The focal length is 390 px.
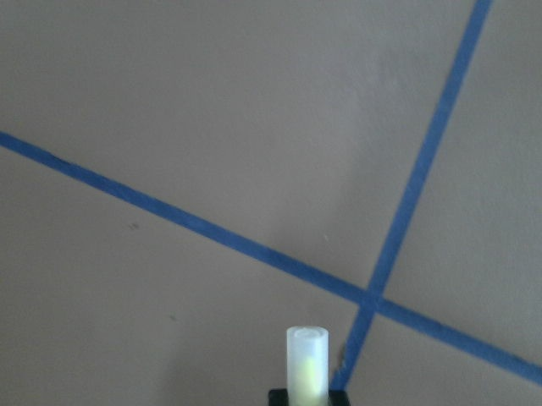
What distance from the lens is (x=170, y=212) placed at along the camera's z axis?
0.263 metres

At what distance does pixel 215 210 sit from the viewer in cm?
26.0

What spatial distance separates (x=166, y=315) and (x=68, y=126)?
0.500 ft

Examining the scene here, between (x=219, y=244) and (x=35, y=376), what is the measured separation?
0.148 meters

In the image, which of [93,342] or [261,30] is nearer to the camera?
[93,342]

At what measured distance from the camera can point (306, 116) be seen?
0.263 m

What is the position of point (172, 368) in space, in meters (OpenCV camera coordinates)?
(-0.063, 0.105, 0.247)

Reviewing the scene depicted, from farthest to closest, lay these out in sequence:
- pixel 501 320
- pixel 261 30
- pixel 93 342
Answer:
pixel 261 30, pixel 93 342, pixel 501 320

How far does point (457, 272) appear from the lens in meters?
0.238

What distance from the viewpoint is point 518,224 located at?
23.8cm

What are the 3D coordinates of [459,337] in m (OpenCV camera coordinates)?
(0.111, 0.081, 0.232)

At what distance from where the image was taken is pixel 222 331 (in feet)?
0.810

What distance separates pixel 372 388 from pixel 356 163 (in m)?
0.138

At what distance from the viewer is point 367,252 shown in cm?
24.5

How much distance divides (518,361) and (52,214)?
311 millimetres

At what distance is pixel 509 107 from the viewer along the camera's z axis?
0.819 feet

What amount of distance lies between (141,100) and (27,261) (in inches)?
5.37

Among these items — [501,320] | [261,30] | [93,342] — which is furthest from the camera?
[261,30]

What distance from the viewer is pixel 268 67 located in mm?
272

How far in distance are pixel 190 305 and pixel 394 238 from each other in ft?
0.445

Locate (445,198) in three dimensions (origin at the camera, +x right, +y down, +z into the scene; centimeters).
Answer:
(10.8, -0.2, 24.5)

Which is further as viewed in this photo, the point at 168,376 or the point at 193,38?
the point at 193,38

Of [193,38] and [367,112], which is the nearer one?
[367,112]
